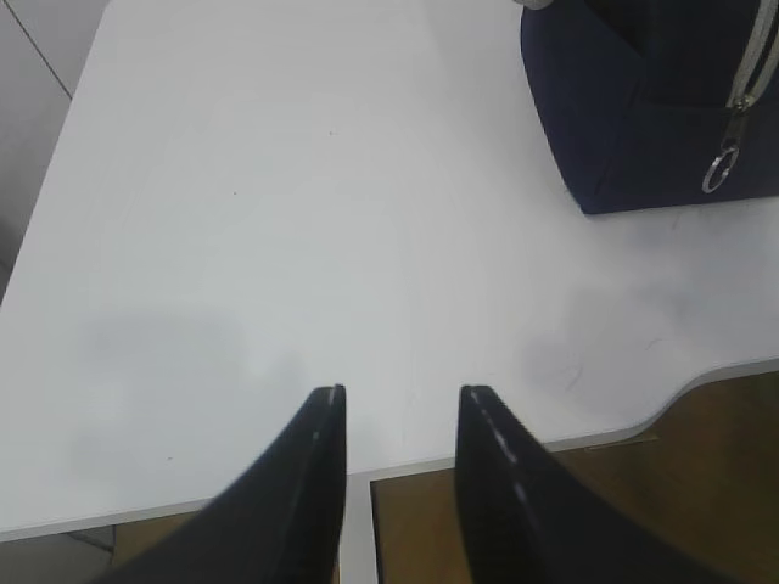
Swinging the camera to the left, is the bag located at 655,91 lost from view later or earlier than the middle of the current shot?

Earlier.

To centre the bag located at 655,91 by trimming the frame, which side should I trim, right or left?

Left.

